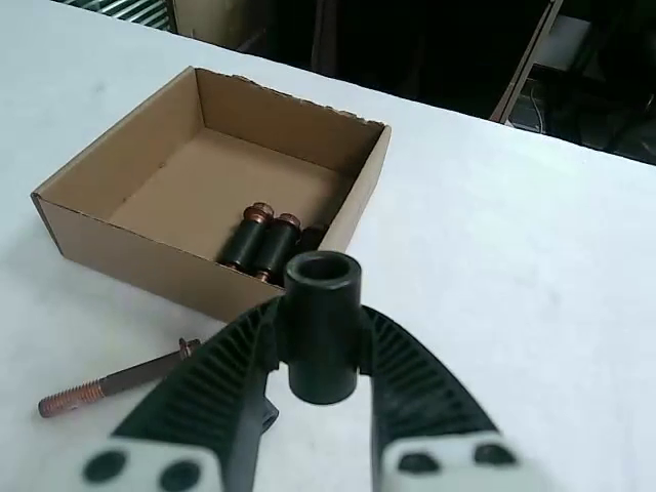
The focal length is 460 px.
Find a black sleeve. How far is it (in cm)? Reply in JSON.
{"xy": [323, 308], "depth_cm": 11.5}
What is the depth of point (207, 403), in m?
0.090
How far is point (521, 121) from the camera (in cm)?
142.8
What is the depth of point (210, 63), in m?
0.426
